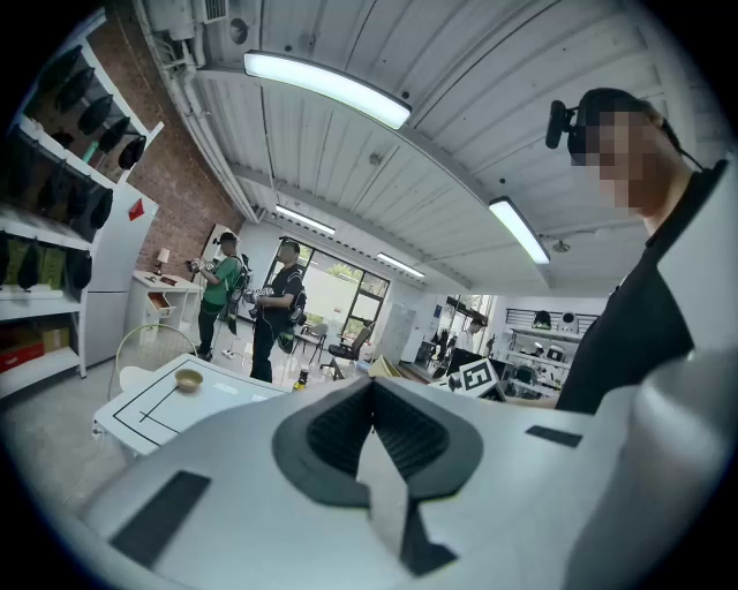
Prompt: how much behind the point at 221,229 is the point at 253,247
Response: Approximately 121cm

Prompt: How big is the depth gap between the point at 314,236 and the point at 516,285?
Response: Approximately 126cm

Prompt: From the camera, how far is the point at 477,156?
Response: Approximately 113cm

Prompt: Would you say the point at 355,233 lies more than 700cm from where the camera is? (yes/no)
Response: No

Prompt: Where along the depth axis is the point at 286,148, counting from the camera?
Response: Approximately 168cm

